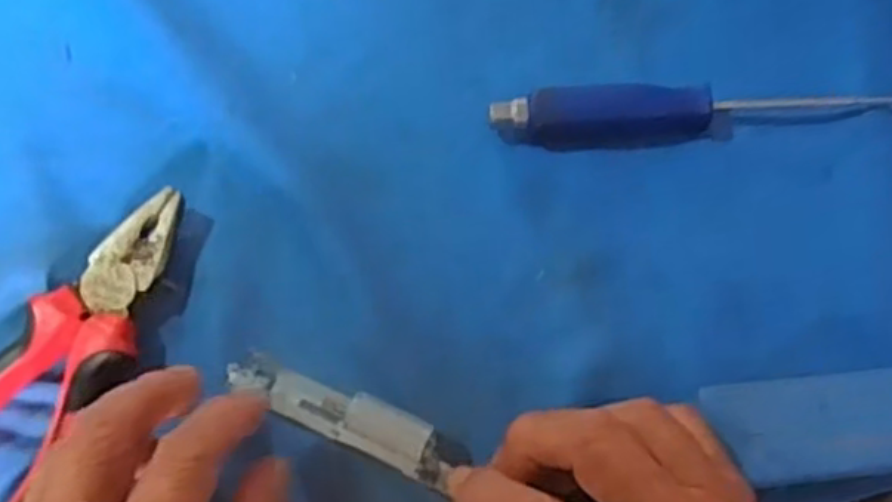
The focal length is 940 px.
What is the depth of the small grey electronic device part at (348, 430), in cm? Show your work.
Opposite edges: (235, 364), (455, 469)
Actual size ≈ 9.3 cm
Size in the image = √((455 − 235)² + (469 − 364)²) = 244 px
Distance = focal length × actual size ÷ size in the image = 940 × 9.3 ÷ 244 = 35.8 cm
